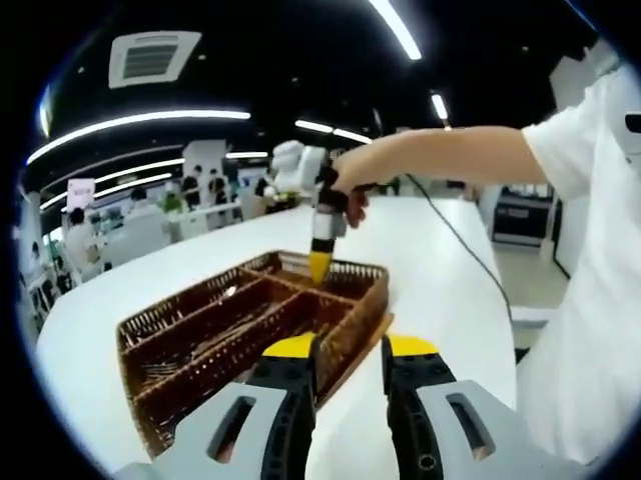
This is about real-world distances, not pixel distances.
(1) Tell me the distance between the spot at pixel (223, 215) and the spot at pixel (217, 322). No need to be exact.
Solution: Somewhere around 321 cm.
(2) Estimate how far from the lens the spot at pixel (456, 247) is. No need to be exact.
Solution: 51 cm or so.
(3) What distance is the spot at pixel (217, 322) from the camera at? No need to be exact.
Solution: Somewhere near 23 cm.
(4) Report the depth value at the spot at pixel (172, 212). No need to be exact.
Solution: Close to 197 cm.
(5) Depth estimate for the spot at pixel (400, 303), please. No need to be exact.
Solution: Around 30 cm.
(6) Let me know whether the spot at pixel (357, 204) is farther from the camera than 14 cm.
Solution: Yep.
